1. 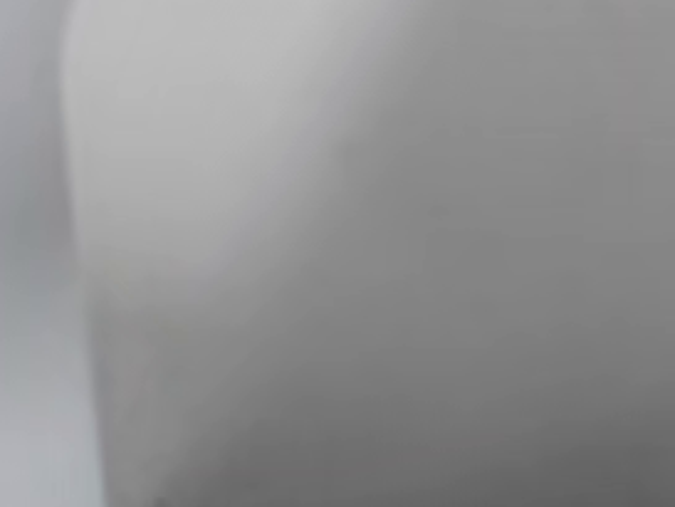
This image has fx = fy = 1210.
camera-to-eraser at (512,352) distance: 0.084 m
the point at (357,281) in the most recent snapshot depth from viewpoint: 0.085 m
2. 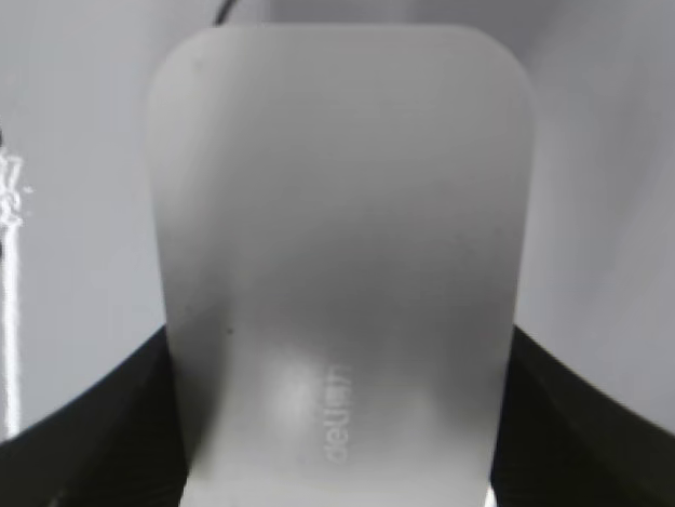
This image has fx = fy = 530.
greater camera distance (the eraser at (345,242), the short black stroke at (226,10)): the short black stroke
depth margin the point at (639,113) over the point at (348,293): 0.091 m
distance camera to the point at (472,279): 0.093 m
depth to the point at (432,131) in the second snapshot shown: 0.084 m
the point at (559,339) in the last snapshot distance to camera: 0.217 m
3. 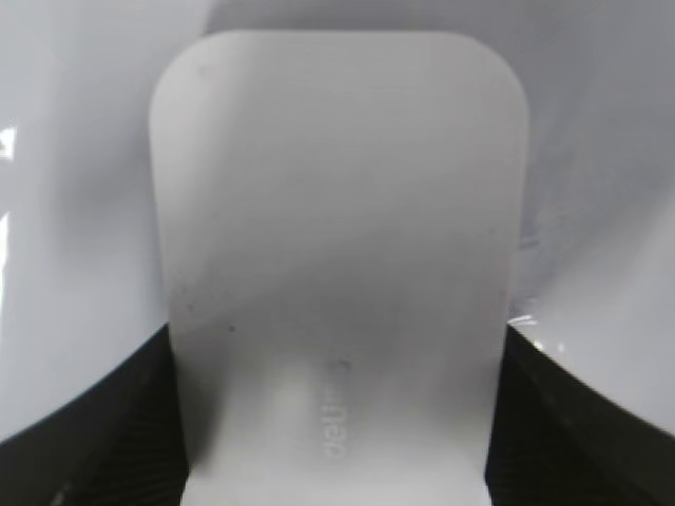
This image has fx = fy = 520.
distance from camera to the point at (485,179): 0.087 m
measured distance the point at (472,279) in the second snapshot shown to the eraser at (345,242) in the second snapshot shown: 0.023 m
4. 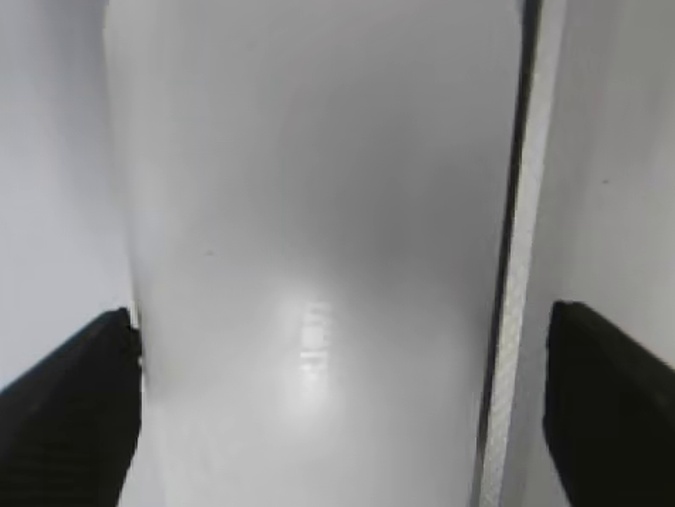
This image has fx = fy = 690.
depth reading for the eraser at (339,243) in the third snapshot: 0.089 m
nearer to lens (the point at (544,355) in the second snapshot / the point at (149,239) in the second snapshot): the point at (544,355) in the second snapshot
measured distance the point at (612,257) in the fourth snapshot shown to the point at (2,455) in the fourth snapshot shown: 0.147 m
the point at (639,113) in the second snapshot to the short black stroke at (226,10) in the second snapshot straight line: 0.147 m
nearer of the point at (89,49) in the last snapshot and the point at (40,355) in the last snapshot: the point at (89,49) in the last snapshot
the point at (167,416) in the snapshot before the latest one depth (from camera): 0.093 m
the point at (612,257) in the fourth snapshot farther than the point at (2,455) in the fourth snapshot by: 0.099 m
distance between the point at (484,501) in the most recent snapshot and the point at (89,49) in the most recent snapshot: 0.166 m
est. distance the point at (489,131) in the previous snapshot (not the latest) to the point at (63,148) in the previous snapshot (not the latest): 0.108 m
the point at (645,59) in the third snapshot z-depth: 0.126 m
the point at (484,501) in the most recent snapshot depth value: 0.213 m
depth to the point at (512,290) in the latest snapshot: 0.181 m
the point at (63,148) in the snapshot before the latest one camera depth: 0.135 m
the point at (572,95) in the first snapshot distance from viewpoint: 0.080 m
